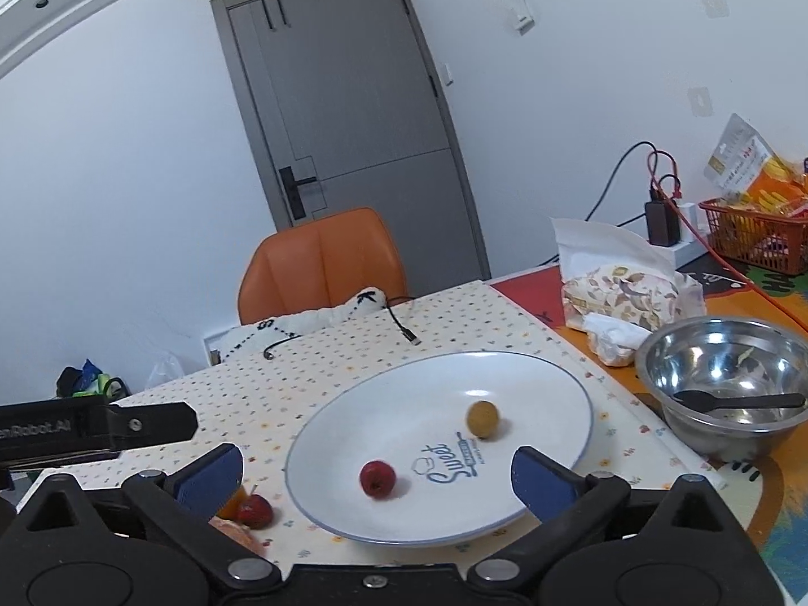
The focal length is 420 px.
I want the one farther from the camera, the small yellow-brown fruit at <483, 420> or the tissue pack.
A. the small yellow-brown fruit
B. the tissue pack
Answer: B
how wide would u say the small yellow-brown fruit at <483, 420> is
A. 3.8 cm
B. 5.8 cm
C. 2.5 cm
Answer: C
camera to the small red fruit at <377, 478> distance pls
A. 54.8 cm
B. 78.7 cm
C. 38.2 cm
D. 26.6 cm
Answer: D
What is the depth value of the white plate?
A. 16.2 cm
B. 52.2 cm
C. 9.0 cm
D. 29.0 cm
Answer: D
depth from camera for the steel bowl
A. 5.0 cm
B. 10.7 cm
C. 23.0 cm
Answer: C
